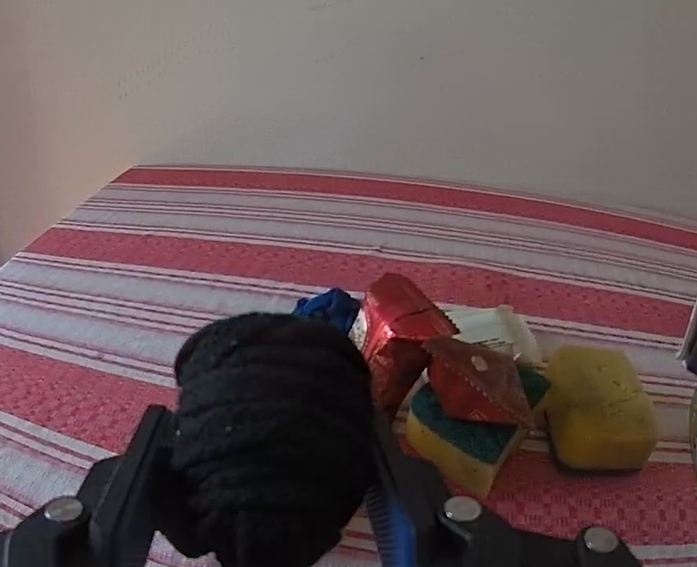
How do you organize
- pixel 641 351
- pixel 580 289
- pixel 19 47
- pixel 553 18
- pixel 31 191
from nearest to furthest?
pixel 641 351, pixel 580 289, pixel 553 18, pixel 19 47, pixel 31 191

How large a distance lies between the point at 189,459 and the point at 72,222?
43.5cm

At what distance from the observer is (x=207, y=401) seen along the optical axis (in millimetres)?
95

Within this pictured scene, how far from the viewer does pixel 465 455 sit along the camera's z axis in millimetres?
195

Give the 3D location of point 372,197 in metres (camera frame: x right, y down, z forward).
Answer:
(0.026, -0.086, 0.481)

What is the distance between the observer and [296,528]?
0.276ft

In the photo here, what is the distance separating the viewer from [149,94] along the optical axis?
0.518 meters

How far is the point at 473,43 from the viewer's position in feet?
1.472

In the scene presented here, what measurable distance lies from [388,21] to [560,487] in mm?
442

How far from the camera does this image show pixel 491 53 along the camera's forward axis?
452 millimetres

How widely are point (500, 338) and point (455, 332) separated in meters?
0.074

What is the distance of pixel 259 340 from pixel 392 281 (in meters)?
0.140

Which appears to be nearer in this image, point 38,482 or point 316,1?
point 38,482

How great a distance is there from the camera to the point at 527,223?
44.8cm

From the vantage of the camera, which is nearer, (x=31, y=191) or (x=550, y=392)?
(x=550, y=392)

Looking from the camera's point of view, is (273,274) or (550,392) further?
(273,274)

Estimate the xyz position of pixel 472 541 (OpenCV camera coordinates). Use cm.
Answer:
(2.2, 4.2, 7.1)

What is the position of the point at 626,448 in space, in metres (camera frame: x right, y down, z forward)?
(0.138, 0.077, 0.197)

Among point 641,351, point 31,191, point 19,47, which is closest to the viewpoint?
point 641,351

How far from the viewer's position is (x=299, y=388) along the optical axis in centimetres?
9.6

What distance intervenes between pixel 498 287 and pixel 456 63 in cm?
25.7

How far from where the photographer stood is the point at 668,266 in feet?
1.298

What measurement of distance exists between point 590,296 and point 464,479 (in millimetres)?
214
